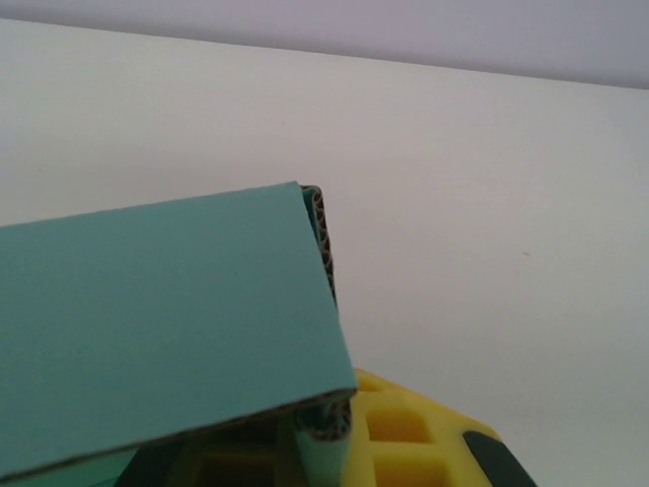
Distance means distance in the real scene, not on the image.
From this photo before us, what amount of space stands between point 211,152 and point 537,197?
0.30 m

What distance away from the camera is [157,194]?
1.016 ft

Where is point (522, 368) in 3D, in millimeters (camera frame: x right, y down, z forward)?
(138, 89, 278)

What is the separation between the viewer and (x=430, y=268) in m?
0.31

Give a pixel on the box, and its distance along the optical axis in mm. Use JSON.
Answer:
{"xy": [152, 315], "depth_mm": 56}

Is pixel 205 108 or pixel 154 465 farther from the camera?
pixel 205 108

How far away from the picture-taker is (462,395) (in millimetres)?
263

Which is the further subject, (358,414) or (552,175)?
(552,175)

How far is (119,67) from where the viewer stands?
374 mm

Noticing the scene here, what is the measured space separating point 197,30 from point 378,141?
228 mm

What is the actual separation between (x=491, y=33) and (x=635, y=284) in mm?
284

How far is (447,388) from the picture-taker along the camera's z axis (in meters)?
0.26

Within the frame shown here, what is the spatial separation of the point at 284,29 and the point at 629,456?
461mm

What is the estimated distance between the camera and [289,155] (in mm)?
347

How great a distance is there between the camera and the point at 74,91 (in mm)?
351

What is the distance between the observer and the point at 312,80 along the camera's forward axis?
0.40m

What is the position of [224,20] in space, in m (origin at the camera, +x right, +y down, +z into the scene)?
(-0.104, -0.227, 0.401)
